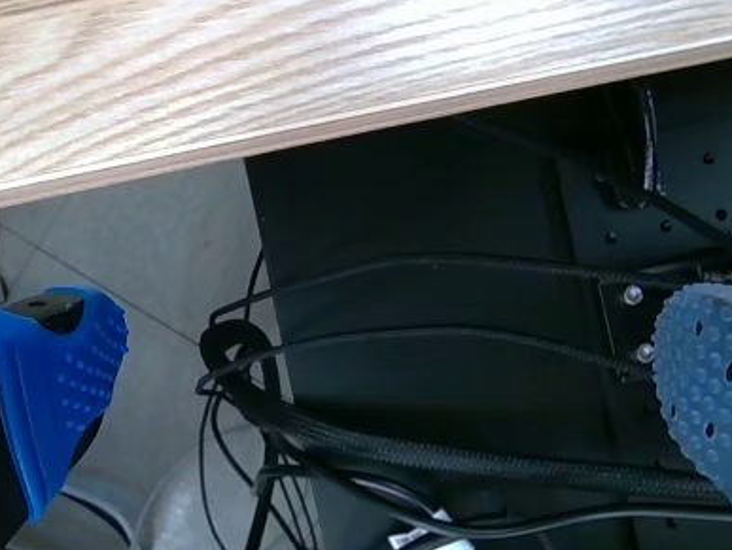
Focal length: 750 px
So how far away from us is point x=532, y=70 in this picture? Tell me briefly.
Looks like 16.5 centimetres.

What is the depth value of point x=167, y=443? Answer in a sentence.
The depth is 87.6 centimetres.

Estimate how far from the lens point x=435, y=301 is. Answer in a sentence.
It's 39.0 centimetres away.

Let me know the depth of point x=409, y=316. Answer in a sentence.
The camera is 39.0 centimetres from point x=409, y=316.

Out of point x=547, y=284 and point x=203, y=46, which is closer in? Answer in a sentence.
Point x=203, y=46 is the nearer one.

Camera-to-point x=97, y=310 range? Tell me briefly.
About 10.2 centimetres.

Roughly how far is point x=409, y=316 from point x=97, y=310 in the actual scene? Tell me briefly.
About 29.4 centimetres, straight-line.

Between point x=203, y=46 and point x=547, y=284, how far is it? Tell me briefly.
About 27.0 centimetres apart.

